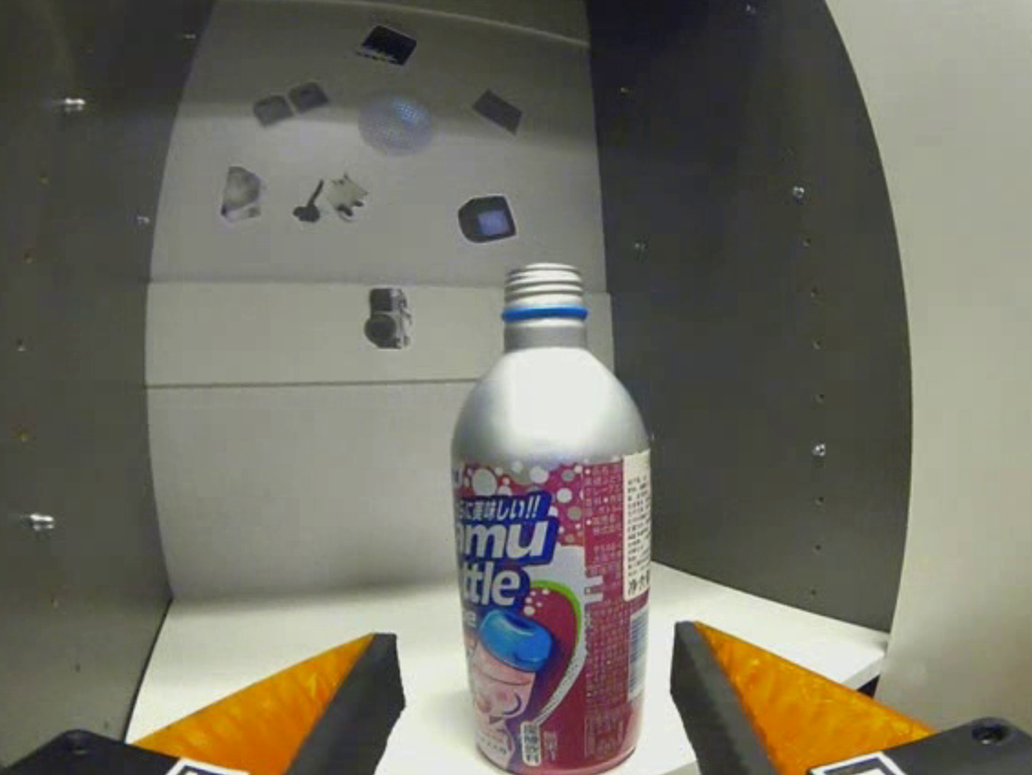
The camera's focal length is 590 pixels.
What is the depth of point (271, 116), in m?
0.372
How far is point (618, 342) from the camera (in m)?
0.469
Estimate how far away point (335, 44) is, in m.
0.395
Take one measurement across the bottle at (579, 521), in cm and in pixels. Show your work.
Actual size ≈ 6.0 cm
Edges: (455, 521), (649, 521)
Size in the image = 649 - 455 = 194 px
